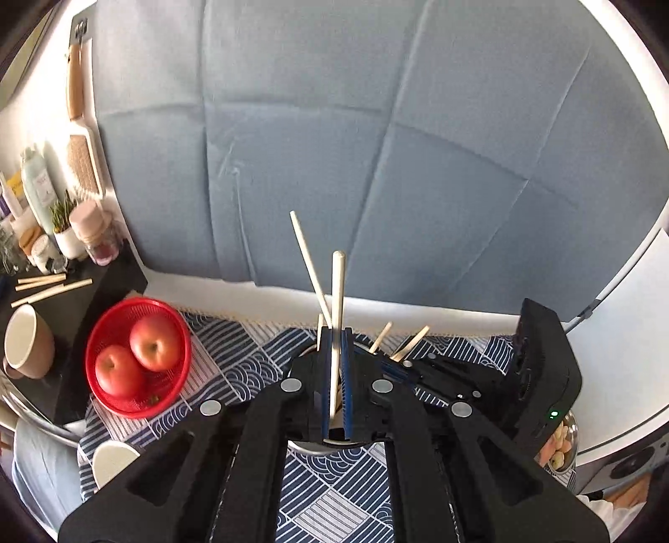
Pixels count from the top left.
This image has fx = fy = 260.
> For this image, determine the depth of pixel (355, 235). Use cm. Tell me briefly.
34.3 cm, roughly.
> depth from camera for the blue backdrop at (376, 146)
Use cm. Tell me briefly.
I'd estimate 24.6 cm.
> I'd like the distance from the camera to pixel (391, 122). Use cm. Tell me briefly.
I'd estimate 22.4 cm.
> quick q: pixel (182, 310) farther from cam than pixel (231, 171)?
Yes
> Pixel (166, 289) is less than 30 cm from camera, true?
No
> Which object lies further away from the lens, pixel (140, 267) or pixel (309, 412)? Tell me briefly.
Pixel (140, 267) is the farther one.
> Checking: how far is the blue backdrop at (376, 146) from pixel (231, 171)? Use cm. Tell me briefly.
About 16.9 cm apart.
